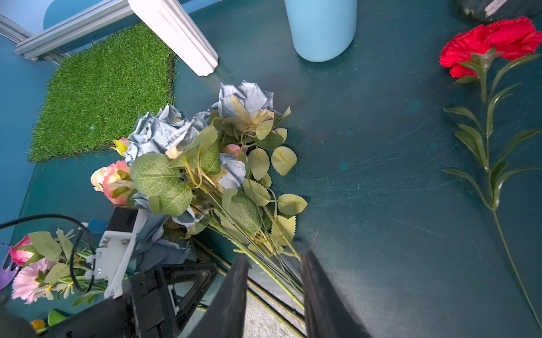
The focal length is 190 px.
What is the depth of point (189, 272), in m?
0.216
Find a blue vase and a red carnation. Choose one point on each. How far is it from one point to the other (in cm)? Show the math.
Blue vase: at (322, 20), depth ≈ 24.4 cm
Red carnation: at (488, 35), depth ≈ 19.9 cm
Difference across the image ≈ 16.9 cm
Depth difference = 24.4 - 19.9 = 4.5 cm
Distance = √(difference across the image² + depth difference²) = √(16.9² + 4.5²) = 17.5 cm
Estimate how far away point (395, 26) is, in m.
0.295
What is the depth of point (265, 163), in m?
0.294
